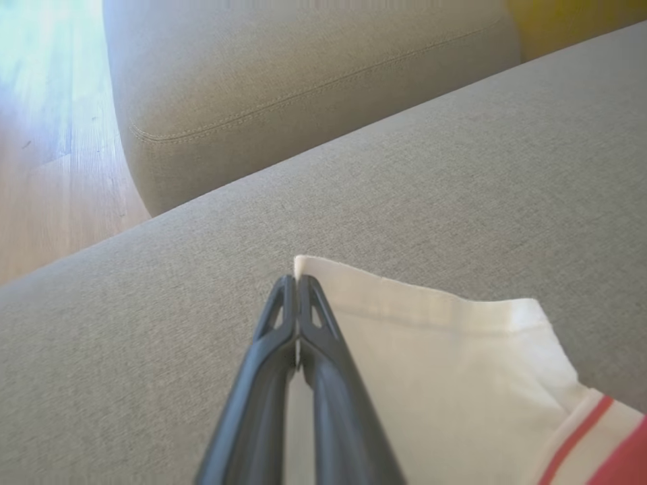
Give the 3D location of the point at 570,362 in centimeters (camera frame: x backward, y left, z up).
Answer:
(-15.5, -11.4, -5.6)

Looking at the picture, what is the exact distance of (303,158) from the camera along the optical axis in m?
0.286

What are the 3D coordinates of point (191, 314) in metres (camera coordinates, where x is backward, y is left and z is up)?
(-0.189, 0.079, -0.043)

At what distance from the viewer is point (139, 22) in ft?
1.686

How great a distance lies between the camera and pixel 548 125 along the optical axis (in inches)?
10.10

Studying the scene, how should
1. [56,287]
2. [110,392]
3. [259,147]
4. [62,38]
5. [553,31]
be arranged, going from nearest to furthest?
[110,392] → [56,287] → [259,147] → [553,31] → [62,38]

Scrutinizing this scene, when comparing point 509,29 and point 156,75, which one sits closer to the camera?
point 156,75

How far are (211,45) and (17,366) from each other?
0.414m

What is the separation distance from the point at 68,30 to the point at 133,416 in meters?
2.072

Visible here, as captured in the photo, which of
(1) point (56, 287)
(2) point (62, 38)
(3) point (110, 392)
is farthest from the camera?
(2) point (62, 38)

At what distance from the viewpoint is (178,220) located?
0.832 ft

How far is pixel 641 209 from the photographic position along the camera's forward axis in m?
0.201

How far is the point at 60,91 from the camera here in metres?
1.152

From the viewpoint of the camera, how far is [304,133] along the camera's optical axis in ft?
1.337

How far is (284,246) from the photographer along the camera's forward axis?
212 millimetres

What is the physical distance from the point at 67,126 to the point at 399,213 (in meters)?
1.245

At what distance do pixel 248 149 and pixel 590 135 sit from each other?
316 millimetres

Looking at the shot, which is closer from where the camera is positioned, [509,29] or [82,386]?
[82,386]

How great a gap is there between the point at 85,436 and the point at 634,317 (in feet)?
0.924

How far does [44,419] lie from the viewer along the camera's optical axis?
6.31 inches

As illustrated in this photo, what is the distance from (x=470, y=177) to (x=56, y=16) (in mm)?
2367

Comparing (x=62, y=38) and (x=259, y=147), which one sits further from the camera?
(x=62, y=38)

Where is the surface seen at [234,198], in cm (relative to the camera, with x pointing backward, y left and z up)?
(-26.1, 7.1, 3.5)
